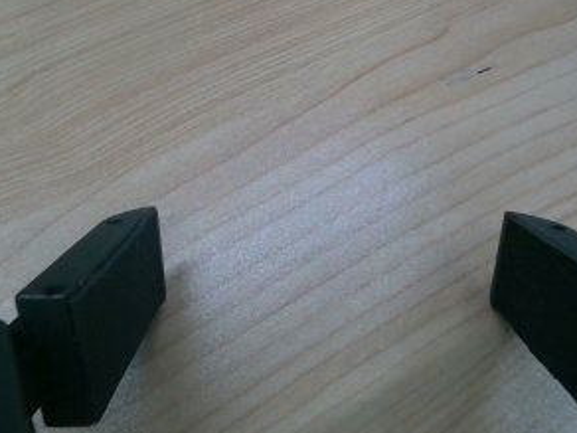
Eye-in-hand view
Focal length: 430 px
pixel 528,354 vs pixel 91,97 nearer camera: pixel 528,354
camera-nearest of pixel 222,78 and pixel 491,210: pixel 491,210
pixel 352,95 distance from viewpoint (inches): 5.2
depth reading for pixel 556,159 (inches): 4.9
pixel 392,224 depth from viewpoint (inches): 4.5
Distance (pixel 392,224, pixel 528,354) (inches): 1.7
